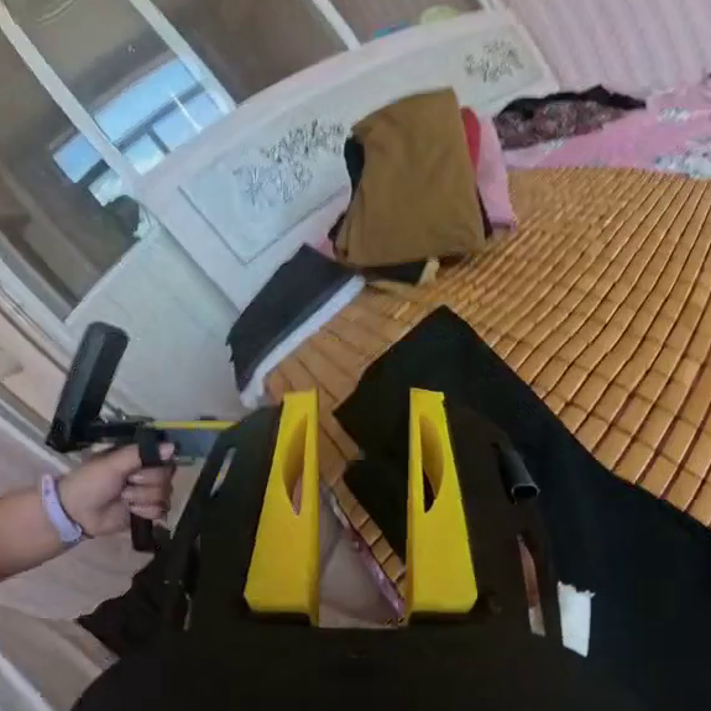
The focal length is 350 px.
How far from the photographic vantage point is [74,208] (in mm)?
883

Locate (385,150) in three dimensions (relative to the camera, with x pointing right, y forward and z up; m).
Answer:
(0.053, 0.594, 0.384)

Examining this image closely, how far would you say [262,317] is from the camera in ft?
2.536

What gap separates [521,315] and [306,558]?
438mm

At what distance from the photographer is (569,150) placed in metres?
0.743

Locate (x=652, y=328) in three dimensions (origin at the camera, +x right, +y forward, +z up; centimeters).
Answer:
(32.7, 30.2, 3.9)

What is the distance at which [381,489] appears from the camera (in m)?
0.355

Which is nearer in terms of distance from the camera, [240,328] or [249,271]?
[240,328]

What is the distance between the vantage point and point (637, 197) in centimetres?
47.1

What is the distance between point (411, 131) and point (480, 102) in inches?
37.88

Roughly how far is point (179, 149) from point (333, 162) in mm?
481

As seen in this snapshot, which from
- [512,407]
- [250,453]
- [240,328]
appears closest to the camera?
[250,453]

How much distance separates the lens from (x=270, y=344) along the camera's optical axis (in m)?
0.712

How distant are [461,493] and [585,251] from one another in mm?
525

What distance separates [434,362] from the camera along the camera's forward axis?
436mm

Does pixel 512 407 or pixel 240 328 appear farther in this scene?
pixel 240 328

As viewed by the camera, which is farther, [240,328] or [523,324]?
[240,328]

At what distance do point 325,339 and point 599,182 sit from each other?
0.648m

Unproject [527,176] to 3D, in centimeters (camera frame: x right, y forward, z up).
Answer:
(41.4, 73.7, 44.8)

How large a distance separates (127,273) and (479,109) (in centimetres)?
144.4

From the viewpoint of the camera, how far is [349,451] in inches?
16.55

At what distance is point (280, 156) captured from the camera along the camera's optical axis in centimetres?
99.0

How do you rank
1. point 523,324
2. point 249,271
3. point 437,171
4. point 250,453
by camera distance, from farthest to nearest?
point 249,271, point 437,171, point 523,324, point 250,453
